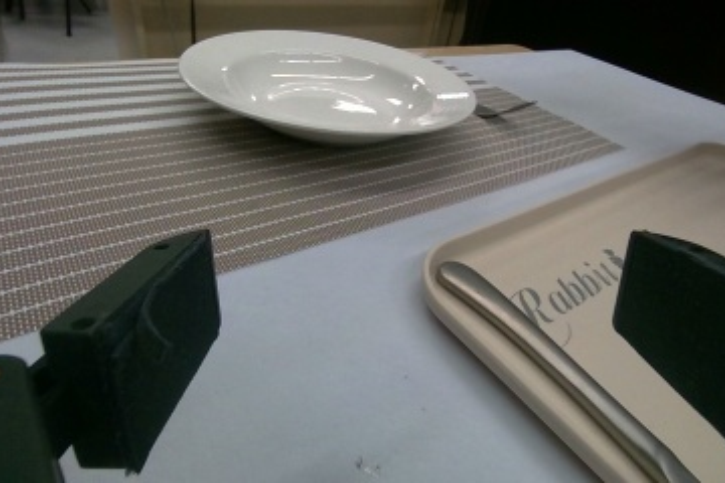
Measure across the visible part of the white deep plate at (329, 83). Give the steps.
Real size ≈ 20.1 cm
Edges: (177, 67), (476, 109)
Size in pixels = sqrt((476 - 177)^2 + (109 - 67)^2) = 302 px
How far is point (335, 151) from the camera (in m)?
0.297
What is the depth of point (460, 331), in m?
0.172
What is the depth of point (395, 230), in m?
0.237
